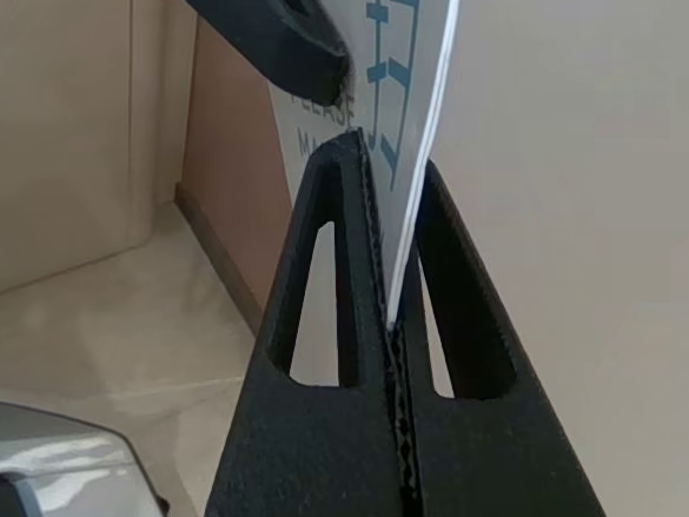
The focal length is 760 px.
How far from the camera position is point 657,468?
0.49 m

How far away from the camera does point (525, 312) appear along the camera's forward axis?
532 mm

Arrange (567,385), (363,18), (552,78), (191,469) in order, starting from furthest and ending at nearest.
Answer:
(191,469), (567,385), (552,78), (363,18)

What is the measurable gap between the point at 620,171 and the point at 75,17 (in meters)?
0.58

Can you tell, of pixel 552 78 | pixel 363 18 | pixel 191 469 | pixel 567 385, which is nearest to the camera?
pixel 363 18

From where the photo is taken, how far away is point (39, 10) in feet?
2.39

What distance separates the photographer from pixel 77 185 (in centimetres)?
92.6

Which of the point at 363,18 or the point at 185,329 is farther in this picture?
the point at 185,329

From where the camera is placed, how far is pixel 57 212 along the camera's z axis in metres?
0.94

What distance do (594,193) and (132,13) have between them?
56.9cm

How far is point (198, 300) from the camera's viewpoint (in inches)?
40.15

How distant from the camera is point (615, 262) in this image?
44.8 cm

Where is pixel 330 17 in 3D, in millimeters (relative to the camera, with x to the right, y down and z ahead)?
(-2, -36, 112)

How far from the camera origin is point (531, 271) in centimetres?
51.0

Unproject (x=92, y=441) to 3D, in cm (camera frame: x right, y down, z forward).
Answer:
(-22.2, 15.9, 65.8)

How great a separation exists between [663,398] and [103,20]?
646 mm

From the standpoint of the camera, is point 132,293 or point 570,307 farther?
point 132,293

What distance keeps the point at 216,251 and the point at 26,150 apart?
0.31 metres

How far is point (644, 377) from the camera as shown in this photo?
46.6 centimetres

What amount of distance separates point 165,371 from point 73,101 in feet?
1.16

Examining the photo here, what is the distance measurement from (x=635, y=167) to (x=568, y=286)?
0.10m

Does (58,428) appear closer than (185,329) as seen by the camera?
Yes

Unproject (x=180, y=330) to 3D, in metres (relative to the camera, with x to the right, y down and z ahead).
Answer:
(-0.218, 0.093, 0.990)
